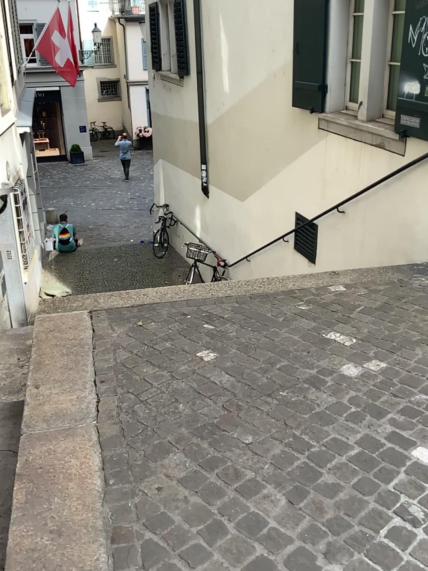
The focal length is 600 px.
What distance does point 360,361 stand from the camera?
10.1 feet

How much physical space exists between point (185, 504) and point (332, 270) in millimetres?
2733

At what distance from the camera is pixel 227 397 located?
2.81 m

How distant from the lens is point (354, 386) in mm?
2863

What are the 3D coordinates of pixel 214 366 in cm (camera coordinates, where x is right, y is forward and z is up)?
(0, 311, -42)

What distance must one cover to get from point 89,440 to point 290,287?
6.46 feet

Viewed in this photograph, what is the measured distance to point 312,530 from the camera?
2.03 m

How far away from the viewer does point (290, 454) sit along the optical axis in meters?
2.40

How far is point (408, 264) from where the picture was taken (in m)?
4.46

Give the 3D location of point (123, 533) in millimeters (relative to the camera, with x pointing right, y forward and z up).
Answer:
(-304, 2056, -831)

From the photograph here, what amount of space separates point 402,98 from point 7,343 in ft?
12.1

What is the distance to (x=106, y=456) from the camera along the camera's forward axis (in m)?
2.44

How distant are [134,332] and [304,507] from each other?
1.69 metres

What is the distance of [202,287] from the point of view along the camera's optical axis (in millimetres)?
4197

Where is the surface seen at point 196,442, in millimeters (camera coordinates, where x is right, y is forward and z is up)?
(-70, 2494, -645)

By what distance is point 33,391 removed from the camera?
297 cm

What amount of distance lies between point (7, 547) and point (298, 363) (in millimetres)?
1604
